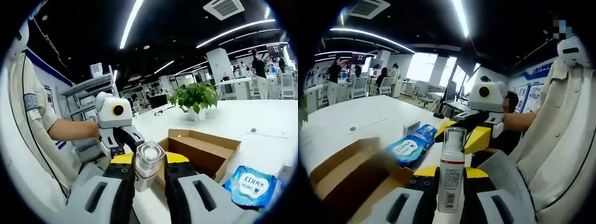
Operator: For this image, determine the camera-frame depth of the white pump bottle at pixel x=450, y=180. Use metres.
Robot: 0.10m.
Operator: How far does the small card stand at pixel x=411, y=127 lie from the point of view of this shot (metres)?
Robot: 0.46m.
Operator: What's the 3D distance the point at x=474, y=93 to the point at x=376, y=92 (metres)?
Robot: 3.15m.
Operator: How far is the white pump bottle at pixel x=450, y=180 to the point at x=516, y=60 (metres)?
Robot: 3.87m.
